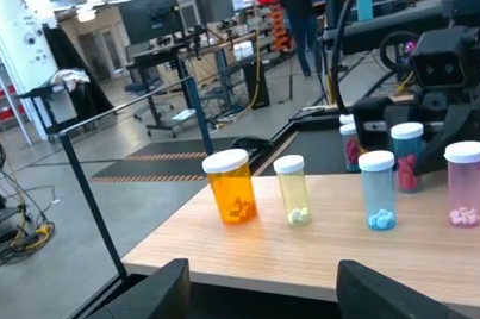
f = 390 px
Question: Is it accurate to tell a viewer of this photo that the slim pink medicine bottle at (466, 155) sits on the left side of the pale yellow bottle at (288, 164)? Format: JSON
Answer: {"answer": "no"}

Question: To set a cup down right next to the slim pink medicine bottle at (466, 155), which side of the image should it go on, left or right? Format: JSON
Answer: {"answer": "right"}

